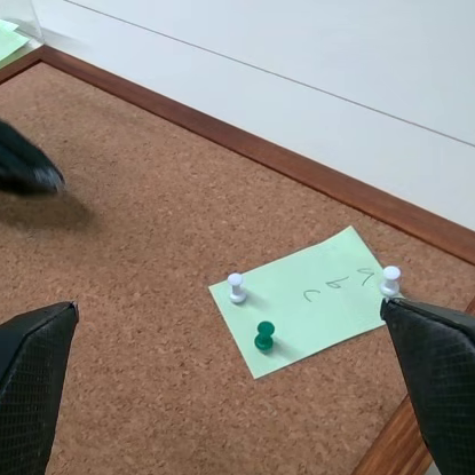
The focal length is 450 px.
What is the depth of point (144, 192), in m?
0.253
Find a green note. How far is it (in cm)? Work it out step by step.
Position in the image: (310, 301)
Edge pixels: (231, 334), (381, 269)
Size in the image = √((381 − 231)² + (334 − 269)²) = 163 px
True size ≈ 7.7 cm
Depth = focal length × true size ÷ size in the image = 450 × 7.7 ÷ 163 = 21.3 cm
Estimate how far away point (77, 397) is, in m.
0.184
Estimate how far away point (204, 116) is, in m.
0.289
